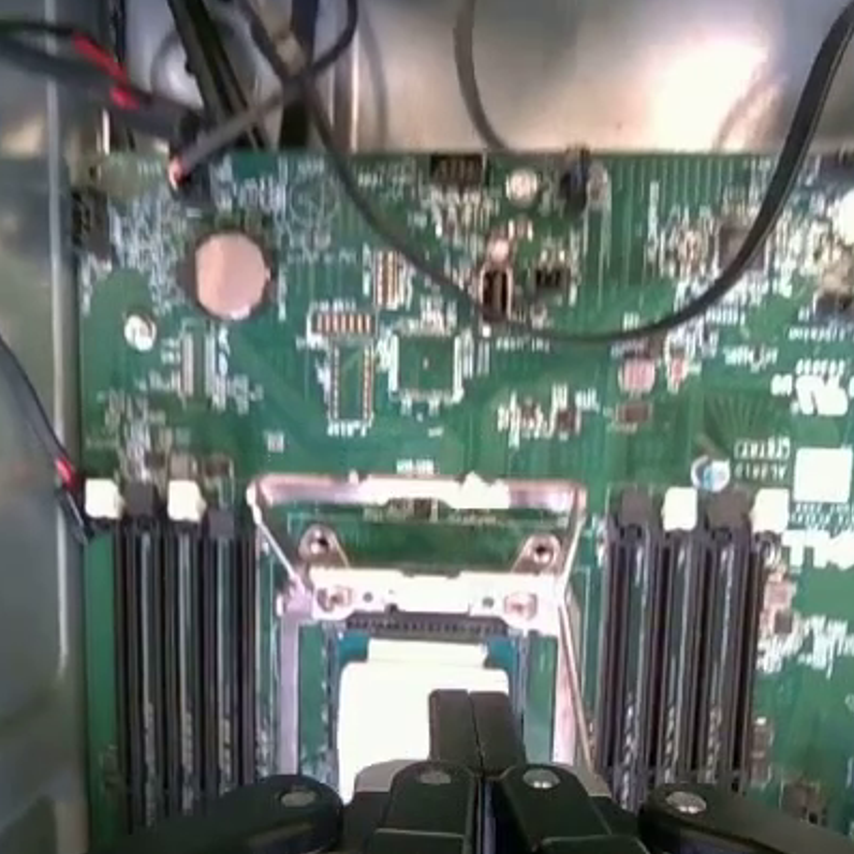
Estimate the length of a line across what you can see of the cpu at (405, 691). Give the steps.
Physical size ~ 4.2 cm
Edge pixels: (337, 747), (465, 643)
Size in the image = sqrt((465 - 337)**2 + (747 - 643)**2) = 165 px
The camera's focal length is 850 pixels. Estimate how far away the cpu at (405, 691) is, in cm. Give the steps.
Depth = focal length * physical size / size in the image = 850 * 4.2 / 165 = 21.6 cm
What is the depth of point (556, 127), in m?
0.212
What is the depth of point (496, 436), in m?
0.210
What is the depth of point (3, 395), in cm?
18.8
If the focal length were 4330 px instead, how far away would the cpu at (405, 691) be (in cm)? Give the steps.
Depth = focal length * physical size / size in the image = 4330 * 4.2 / 165 = 110.2 cm
